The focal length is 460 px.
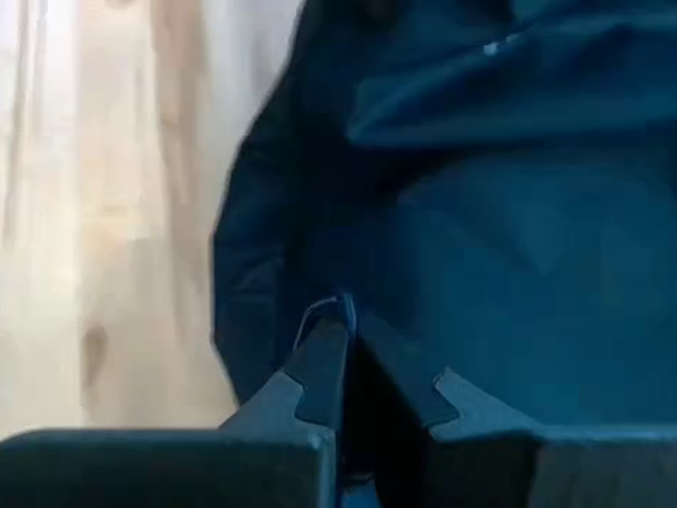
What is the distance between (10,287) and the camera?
206mm

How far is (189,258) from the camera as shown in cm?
21.6

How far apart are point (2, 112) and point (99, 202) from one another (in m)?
0.079

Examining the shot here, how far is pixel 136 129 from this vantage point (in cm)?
23.4

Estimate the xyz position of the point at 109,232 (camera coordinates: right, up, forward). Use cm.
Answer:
(-11.3, 1.1, 21.7)

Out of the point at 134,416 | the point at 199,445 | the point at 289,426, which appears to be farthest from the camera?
the point at 134,416

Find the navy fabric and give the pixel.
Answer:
(533, 240)

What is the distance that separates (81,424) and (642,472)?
8.45 inches

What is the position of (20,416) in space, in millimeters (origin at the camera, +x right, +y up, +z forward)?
(-140, -72, 191)

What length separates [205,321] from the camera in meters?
0.209

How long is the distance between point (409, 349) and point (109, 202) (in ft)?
0.630

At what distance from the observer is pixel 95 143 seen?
0.230 metres

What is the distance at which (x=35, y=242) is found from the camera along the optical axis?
21.3 centimetres

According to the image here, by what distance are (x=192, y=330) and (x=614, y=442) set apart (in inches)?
7.62

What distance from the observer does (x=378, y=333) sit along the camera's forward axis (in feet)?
0.304

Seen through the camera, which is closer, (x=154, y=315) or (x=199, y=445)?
(x=199, y=445)

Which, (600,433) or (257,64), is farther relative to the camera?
(257,64)

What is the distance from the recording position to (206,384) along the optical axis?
201 millimetres
